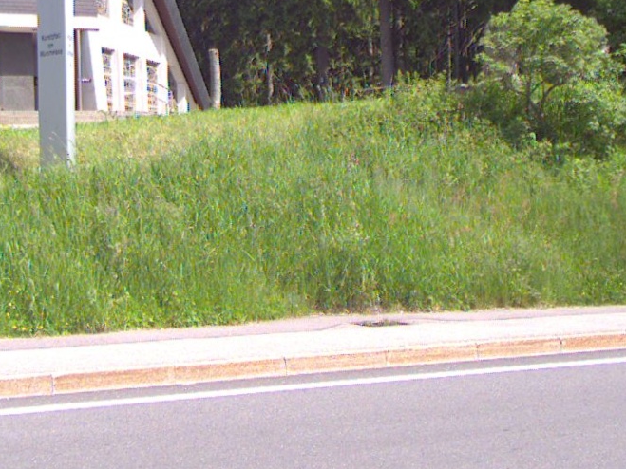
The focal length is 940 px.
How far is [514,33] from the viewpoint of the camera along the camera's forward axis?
15720 millimetres

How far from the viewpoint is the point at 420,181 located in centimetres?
1374

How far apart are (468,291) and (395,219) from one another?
1.28m

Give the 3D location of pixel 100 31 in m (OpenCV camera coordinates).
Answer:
(-7.35, -6.72, 31.33)

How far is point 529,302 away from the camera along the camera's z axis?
12111 mm

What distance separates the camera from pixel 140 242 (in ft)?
34.0

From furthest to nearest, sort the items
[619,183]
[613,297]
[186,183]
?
[619,183] > [613,297] > [186,183]

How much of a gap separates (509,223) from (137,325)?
20.1ft

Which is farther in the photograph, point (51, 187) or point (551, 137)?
point (551, 137)

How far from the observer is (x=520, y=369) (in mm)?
8210

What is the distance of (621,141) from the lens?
53.7ft

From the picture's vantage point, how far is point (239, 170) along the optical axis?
12.1 meters

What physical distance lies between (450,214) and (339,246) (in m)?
2.50

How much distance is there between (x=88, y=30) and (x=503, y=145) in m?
16.4

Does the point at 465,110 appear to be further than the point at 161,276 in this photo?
Yes

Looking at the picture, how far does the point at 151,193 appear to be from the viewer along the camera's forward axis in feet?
36.0

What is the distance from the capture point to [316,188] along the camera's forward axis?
12.2 metres

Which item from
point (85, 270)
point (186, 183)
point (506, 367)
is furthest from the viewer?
point (186, 183)

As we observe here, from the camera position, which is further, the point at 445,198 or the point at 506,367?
the point at 445,198

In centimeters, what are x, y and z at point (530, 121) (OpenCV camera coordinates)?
(357, -185, 1653)

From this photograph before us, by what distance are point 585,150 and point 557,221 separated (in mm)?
2585

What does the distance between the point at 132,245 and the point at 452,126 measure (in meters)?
5.81

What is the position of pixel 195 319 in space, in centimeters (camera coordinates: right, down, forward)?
(-130, 89, 1016)
